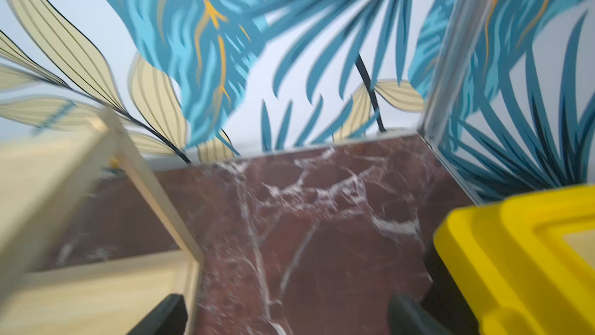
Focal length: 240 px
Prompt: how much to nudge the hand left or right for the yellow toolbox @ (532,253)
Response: Looks like 134 mm right.

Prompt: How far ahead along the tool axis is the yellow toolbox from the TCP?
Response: Close to 34 mm.

